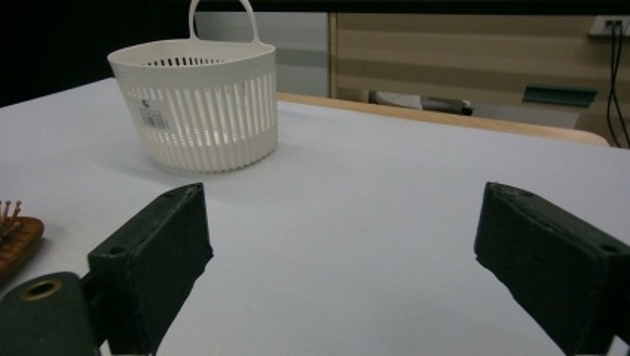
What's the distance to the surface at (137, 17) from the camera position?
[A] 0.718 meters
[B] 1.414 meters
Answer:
[B] 1.414 meters
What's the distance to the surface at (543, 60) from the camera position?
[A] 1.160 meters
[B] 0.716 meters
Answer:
[A] 1.160 meters
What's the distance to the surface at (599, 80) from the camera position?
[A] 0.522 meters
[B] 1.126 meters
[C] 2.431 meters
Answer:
[B] 1.126 meters
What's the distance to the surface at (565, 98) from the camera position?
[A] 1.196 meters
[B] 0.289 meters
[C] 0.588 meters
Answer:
[A] 1.196 meters
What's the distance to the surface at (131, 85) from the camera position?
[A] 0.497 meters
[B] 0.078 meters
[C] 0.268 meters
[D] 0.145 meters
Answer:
[C] 0.268 meters
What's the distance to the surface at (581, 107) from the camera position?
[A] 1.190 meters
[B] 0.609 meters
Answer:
[A] 1.190 meters
